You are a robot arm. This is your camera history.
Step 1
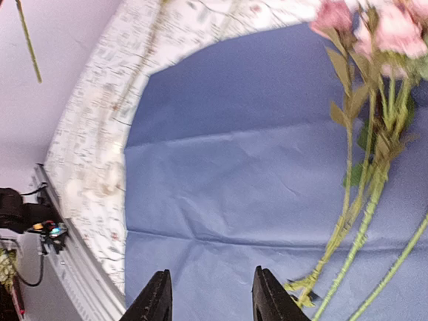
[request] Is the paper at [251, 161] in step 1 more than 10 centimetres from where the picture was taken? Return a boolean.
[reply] True
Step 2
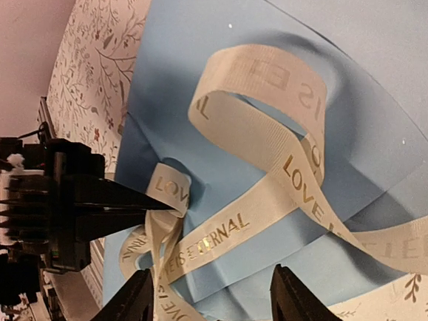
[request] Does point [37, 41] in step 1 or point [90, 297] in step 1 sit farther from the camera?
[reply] Point [37, 41] in step 1.
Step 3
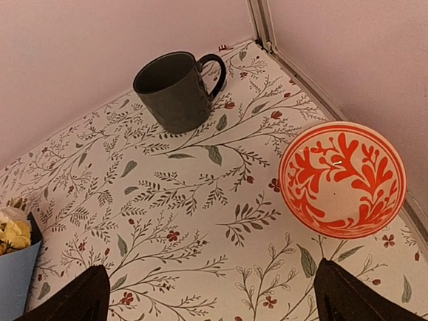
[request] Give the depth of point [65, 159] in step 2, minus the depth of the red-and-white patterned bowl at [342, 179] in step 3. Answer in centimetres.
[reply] -6.6 centimetres.
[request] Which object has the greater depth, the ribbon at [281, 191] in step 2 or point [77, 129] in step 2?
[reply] Point [77, 129] in step 2.
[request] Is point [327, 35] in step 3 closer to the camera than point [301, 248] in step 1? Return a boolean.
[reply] False
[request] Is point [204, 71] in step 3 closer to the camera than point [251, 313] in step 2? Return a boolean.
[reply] False
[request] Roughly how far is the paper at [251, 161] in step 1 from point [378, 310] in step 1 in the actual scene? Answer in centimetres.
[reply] 19.9 centimetres.
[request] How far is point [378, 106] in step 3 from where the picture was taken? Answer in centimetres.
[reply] 24.7 centimetres.
